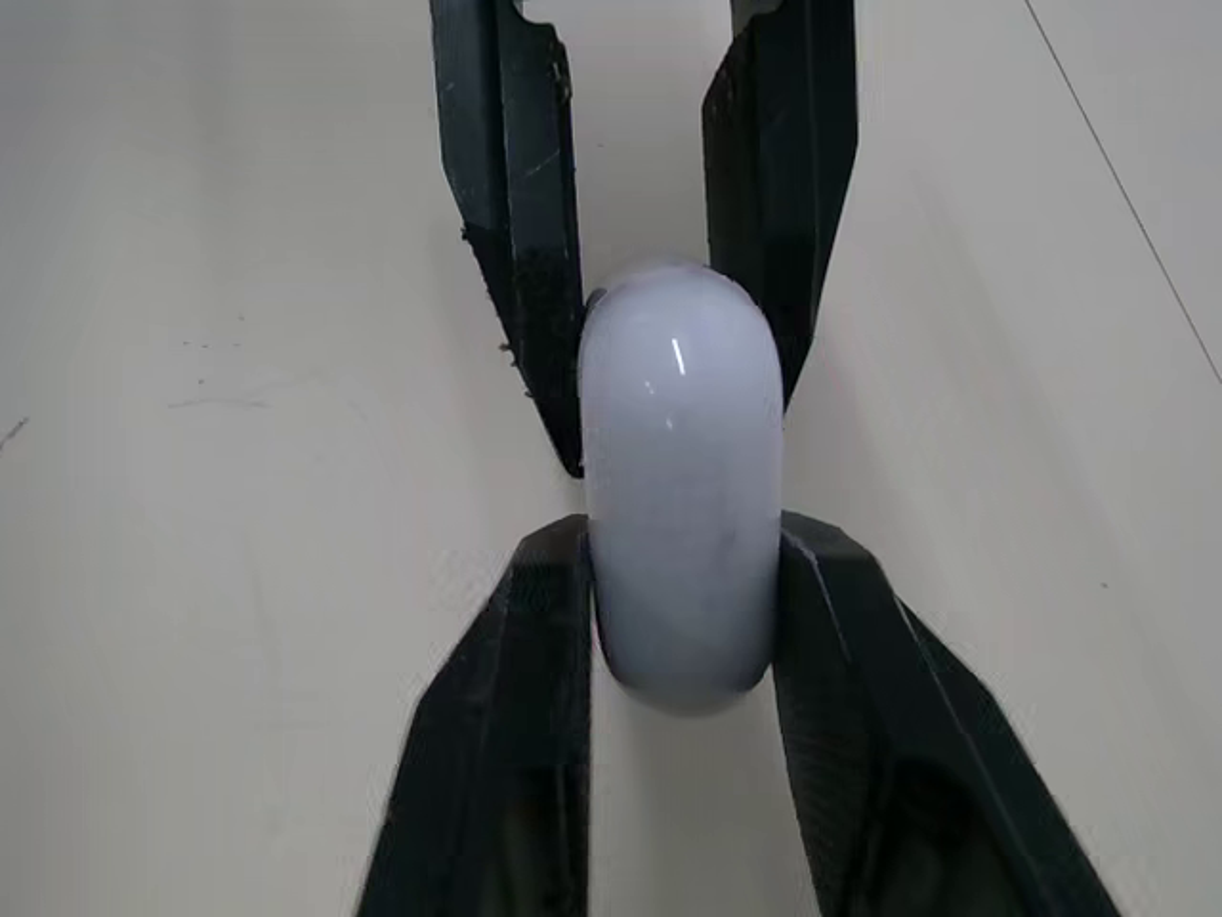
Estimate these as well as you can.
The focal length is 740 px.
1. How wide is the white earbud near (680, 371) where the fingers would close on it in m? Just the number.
0.020
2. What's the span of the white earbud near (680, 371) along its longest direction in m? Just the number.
0.048
